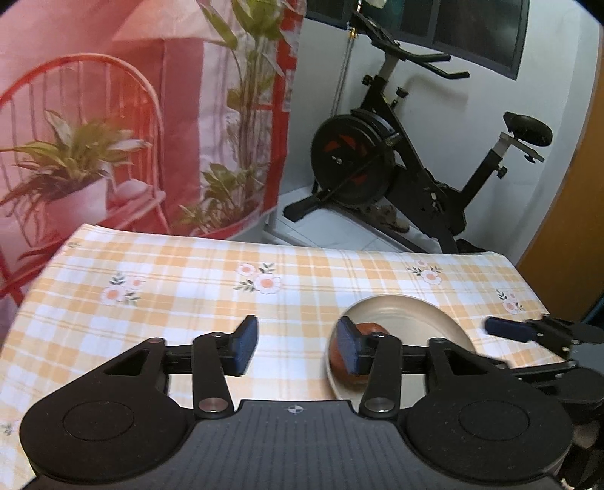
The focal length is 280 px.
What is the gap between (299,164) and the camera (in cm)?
153.5

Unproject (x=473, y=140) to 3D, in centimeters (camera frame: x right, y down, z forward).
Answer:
(84.9, -55.0, 106.5)

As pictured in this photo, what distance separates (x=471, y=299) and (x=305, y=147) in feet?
4.276

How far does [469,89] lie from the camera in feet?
3.152

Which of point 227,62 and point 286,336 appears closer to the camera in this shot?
point 286,336

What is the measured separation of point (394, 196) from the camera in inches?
49.06

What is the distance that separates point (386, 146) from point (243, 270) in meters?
0.985

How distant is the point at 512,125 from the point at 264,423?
110.7cm

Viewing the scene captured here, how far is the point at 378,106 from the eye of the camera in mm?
1081

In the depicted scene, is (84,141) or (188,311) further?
(84,141)

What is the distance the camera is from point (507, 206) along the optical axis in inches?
42.39

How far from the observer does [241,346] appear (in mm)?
104

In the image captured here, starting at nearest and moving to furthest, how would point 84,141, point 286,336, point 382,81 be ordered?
point 286,336, point 84,141, point 382,81

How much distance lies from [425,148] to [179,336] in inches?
55.33

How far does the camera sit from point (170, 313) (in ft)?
1.035

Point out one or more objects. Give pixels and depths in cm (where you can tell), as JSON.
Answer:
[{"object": "apple", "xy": [368, 328]}, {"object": "pink printed backdrop", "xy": [113, 112], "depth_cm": 39.0}, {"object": "orange checked tablecloth", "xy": [188, 286], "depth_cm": 35.3}, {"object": "exercise bike", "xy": [396, 166], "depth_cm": 117.5}, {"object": "plate", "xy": [415, 313], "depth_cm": 34.6}]

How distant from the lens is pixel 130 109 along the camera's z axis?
1.375 ft

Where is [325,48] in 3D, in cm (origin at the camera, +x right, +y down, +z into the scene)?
(15.6, -106.7, 116.4)
